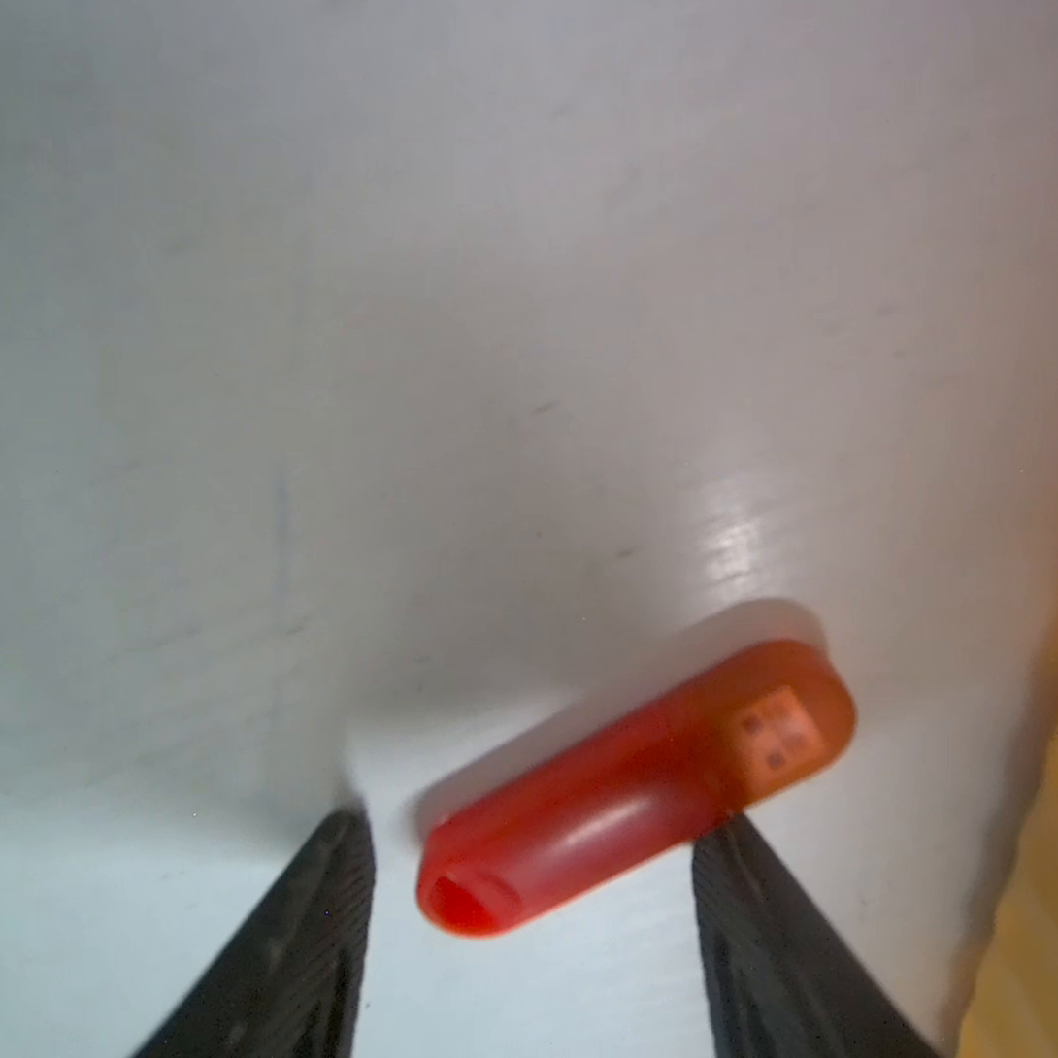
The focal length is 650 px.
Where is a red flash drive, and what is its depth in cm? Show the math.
Position in the image: (753, 724)
Endpoints: (423, 911), (836, 677)
Apparent size = sqrt((836 - 423)**2 + (911 - 677)**2) = 475 px
True size ~ 6.3 cm
Distance = focal length * true size / apparent size = 650 * 6.3 / 475 = 8.6 cm
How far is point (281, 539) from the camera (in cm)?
7.4
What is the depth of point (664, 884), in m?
0.101
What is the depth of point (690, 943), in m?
0.108
